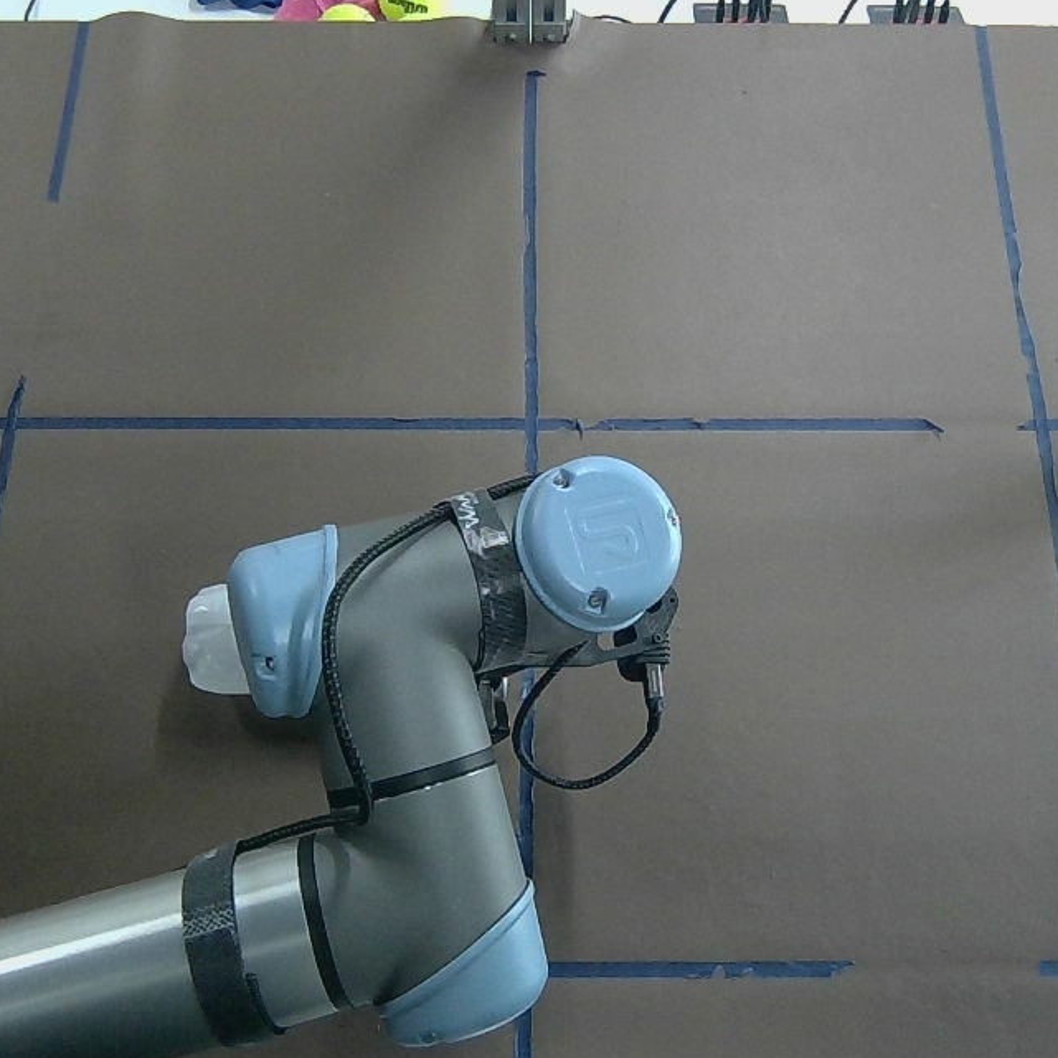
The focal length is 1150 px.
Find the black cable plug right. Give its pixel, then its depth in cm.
(926, 4), 112.6 cm
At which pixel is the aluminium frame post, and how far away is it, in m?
(529, 5), 0.990 m
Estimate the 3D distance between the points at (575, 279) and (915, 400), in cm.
28.8
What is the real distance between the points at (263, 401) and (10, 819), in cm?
35.2
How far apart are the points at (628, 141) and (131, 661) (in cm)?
59.2
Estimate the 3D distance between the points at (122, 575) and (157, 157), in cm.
37.5
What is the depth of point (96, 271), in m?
0.941
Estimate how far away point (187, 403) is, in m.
0.900
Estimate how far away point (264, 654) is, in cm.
46.9
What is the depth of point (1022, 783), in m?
0.797
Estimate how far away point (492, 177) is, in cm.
97.8
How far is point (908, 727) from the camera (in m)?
0.817
